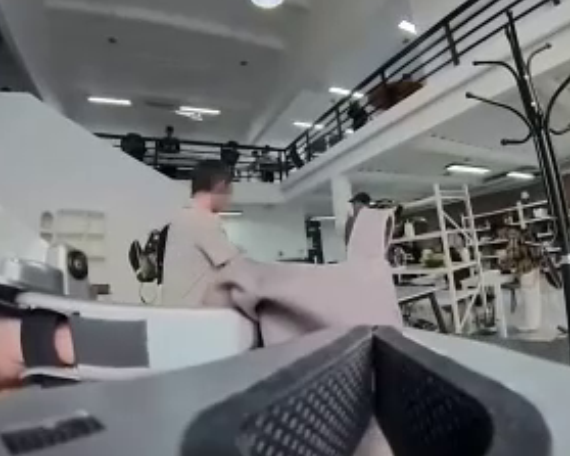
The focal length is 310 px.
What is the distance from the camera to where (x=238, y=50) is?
6.564 meters

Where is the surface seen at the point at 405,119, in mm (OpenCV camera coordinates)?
(1436, -1315, 3384)

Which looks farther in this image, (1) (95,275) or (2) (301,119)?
(2) (301,119)

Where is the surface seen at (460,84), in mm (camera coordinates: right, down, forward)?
(1729, -1434, 2532)

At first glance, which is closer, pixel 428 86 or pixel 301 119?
pixel 428 86

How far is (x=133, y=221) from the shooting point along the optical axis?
4708 mm

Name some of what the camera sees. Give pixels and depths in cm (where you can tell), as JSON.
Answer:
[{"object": "coat rack", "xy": [566, 275], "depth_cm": 62.2}, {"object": "pink apron", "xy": [331, 285]}]

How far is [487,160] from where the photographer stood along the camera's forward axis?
14.646 ft

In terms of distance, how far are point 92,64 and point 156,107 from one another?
229.1 cm

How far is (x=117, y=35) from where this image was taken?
19.147ft

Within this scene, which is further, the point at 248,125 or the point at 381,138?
the point at 248,125

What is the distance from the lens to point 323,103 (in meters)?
7.582

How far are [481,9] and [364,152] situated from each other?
246.0 cm

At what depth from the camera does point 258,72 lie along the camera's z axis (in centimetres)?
738.8

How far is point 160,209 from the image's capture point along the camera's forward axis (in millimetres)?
4933

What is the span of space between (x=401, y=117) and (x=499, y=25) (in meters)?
1.568

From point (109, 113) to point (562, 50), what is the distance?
1069.0cm

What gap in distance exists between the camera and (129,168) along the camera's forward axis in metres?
4.793
